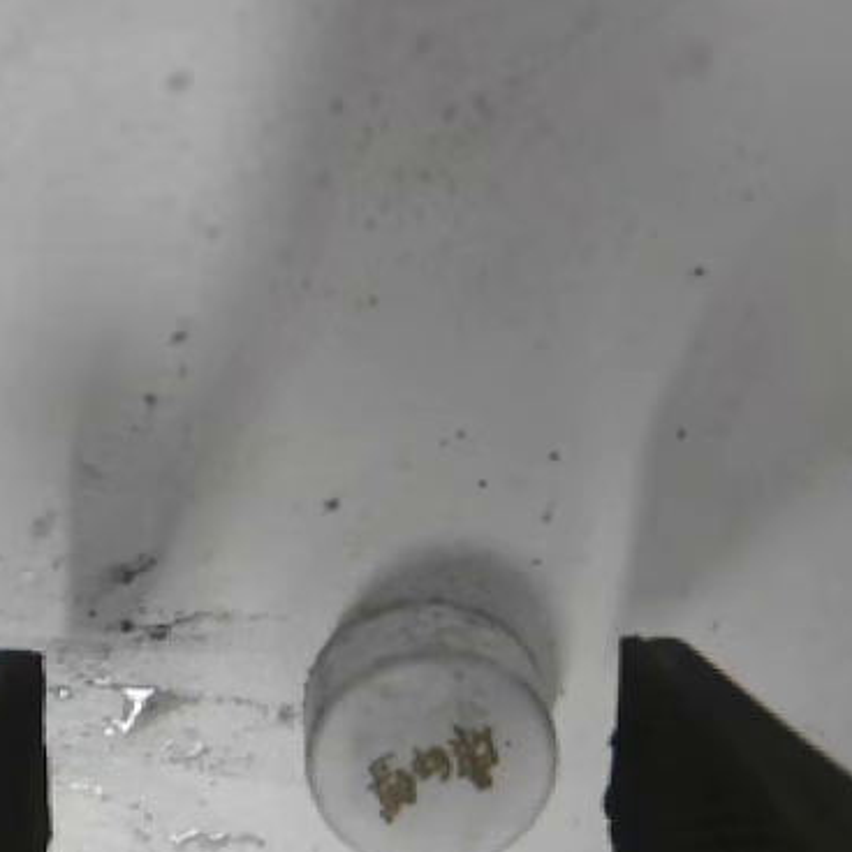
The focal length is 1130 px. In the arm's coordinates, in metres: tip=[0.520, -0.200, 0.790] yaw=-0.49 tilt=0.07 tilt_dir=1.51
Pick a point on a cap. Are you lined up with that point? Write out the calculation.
Cap: pixel (431, 737)
Spot straight below the gripper: (337, 713)
Gap right in the image ≈ 0.010 m
Gap up in the image ≈ -0.002 m
Image right, in the arm's axes = (cos(yaw), sin(yaw)) = (cos(-0.49), sin(-0.49)) = (0.882, -0.471)
Image up, in the arm's axes = (-sin(yaw), cos(yaw)) = (0.471, 0.882)
Move = gap right × image right + gap up × image up = 0.010 × (0.882, -0.471) + (-0.002) × (0.471, 0.882) = (0.008, -0.006) m
Goal = tip + move = (0.520, -0.200) + (0.008, -0.006) = (0.528, -0.206) m
Length of the move = √(0.008² + (-0.006)²) = 0.010 m
Lined up (within 0.02 m)? 0.010 < 0.02, so yes
